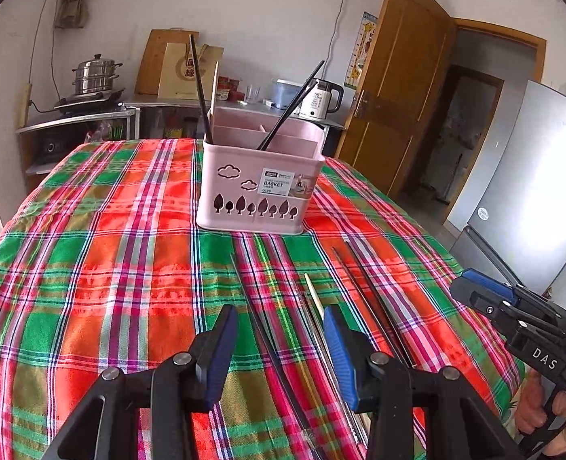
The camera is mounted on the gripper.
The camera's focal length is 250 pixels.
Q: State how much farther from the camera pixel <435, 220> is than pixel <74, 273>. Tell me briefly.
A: 2.435 m.
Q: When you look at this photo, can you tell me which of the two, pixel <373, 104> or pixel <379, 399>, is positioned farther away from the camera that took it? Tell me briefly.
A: Pixel <373, 104> sits farther back.
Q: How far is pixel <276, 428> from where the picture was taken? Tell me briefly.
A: 0.137 m from the camera.
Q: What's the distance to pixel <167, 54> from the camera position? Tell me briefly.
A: It's roughly 0.923 m from the lens.
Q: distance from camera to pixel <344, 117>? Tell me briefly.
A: Maybe 1.461 m.
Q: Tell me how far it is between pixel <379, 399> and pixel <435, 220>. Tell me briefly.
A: About 3.156 m apart.
